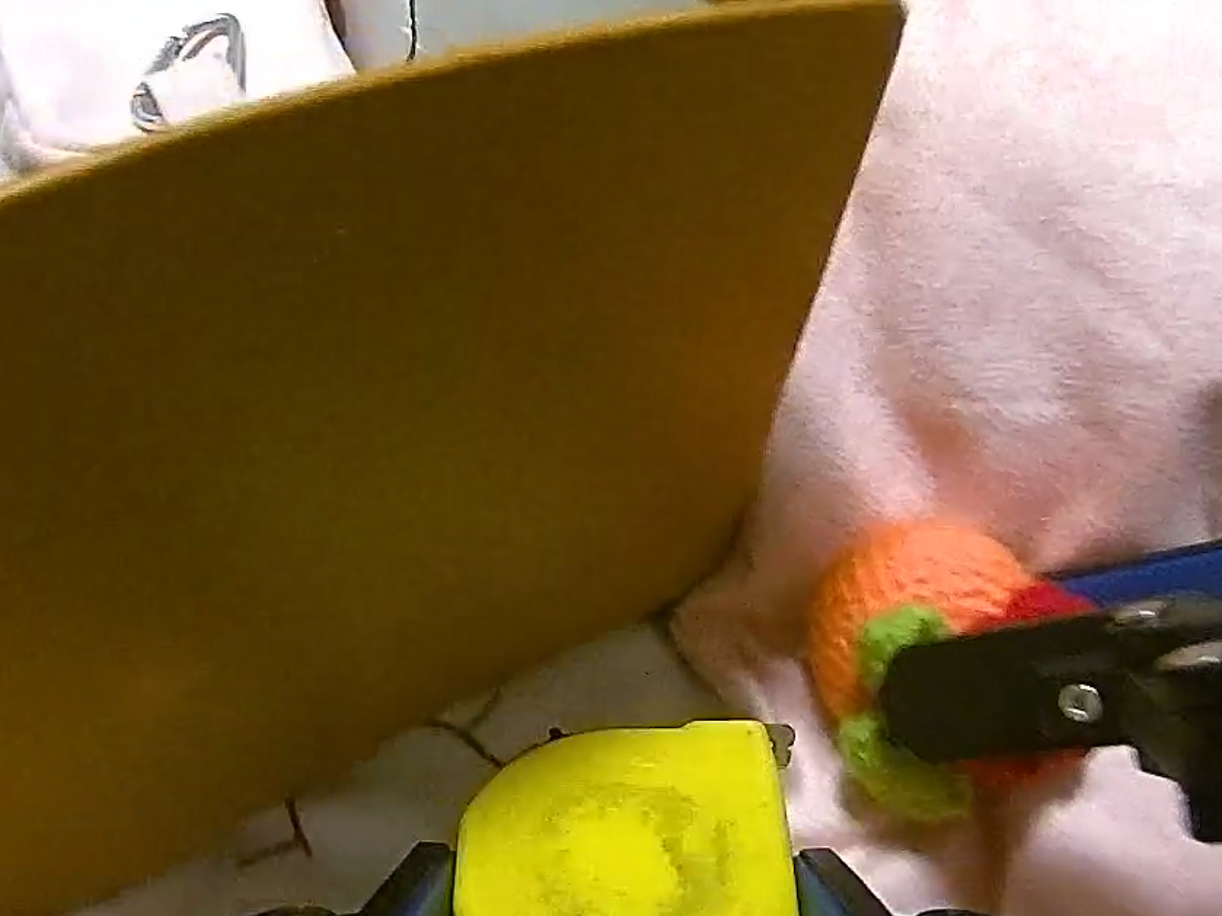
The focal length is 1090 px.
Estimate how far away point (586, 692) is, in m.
0.203
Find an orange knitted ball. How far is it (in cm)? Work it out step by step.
Pixel: (959, 570)
Edges: (808, 658), (992, 539)
Span in pixels = sqrt((992 - 808)**2 + (658 - 539)**2) = 219 px
Actual span ~ 4.1 cm
Distance = focal length * actual span / span in pixels = 1090 * 4.1 / 219 = 20.4 cm
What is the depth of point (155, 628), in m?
0.127
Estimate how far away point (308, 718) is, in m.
0.164
